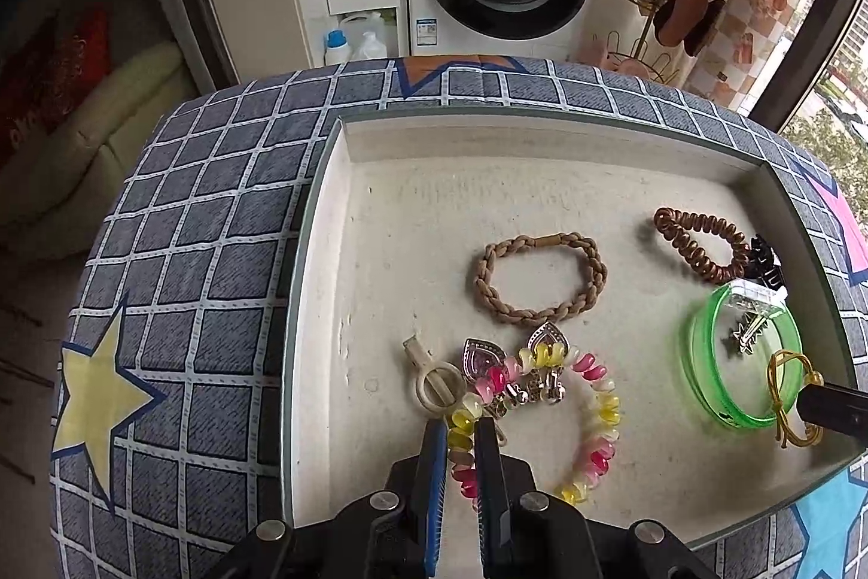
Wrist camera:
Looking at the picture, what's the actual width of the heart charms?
1.5 centimetres or so.
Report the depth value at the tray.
I'd estimate 14.9 centimetres.
